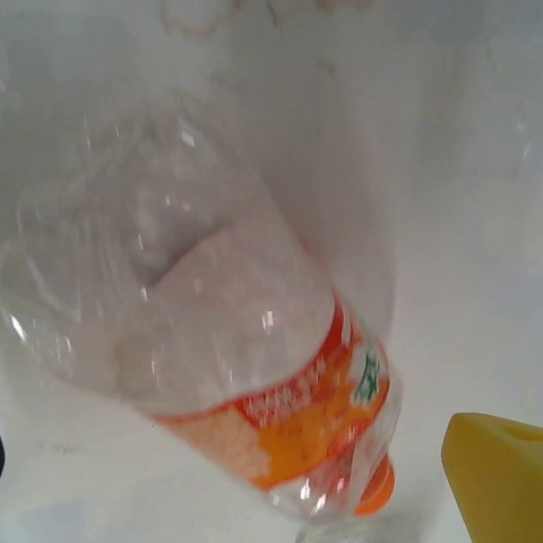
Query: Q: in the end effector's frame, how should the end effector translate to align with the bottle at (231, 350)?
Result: Right: 0 cm, then up: 2 cm.
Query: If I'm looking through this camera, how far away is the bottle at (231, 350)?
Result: 9 cm.
